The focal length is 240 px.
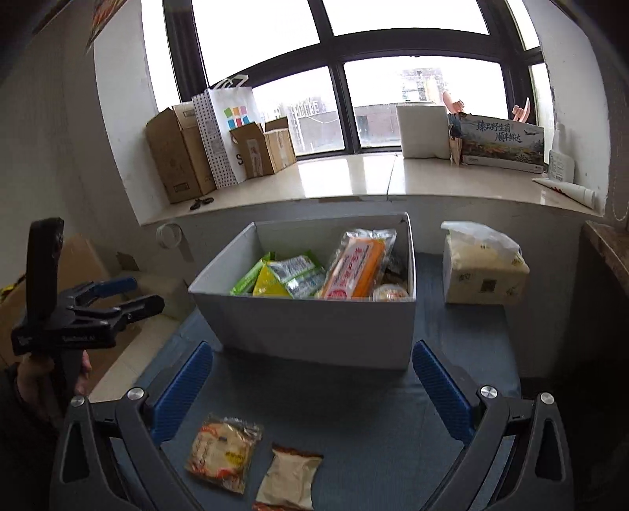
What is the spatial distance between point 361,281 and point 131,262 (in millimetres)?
1242

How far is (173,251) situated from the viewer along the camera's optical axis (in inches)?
31.13

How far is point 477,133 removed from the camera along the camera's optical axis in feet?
1.57

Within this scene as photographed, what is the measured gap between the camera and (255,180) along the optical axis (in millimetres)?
810

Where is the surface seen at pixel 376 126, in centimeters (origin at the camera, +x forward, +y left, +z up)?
(82.7, -26.6, 59.1)

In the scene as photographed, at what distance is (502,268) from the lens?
0.870 ft

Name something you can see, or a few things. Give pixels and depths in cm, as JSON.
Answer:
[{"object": "tissue pack", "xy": [485, 271], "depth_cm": 28.0}, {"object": "pale brown-edged packet", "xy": [289, 478], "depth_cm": 17.4}, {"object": "white box", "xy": [314, 334], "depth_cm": 27.3}, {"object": "round-cake packet", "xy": [224, 452], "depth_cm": 20.4}]

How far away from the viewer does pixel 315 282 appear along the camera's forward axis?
0.41 meters

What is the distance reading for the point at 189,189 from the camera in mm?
835

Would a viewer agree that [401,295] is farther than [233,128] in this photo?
No

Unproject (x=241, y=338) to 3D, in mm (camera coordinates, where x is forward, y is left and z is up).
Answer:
(331, 99, -96)

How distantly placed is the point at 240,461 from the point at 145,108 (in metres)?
1.22

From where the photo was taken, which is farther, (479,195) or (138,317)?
(479,195)

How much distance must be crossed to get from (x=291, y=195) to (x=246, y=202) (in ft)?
0.40

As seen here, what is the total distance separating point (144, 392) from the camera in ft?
0.20

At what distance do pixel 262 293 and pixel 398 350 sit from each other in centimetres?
22.0

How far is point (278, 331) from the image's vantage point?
11.43 inches

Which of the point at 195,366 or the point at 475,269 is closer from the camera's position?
the point at 195,366
